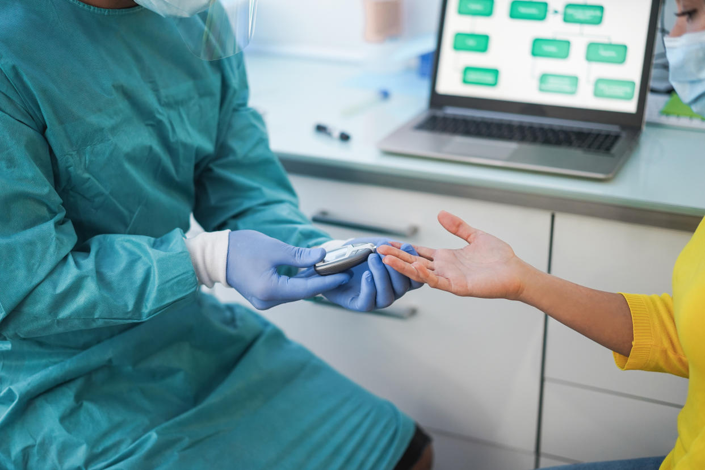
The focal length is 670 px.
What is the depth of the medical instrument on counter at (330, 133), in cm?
137.6
